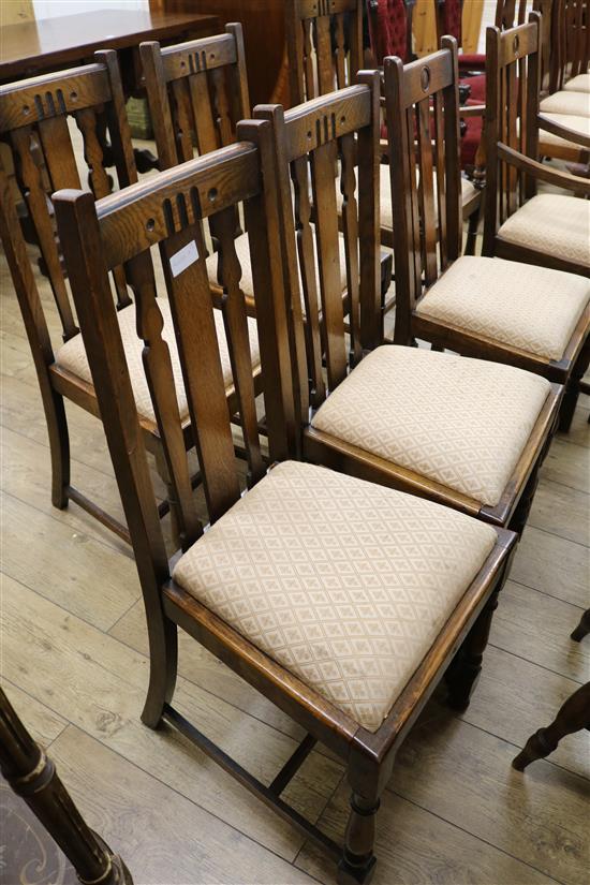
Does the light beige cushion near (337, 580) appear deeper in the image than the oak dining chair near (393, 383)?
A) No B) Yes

A

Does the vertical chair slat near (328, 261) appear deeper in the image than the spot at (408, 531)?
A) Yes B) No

A

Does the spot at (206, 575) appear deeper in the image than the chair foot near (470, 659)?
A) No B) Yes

A

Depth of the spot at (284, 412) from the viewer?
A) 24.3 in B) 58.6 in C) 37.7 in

B

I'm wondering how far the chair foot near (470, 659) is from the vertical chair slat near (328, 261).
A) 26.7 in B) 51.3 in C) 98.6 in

A

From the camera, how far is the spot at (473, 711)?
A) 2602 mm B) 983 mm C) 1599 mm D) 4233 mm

C

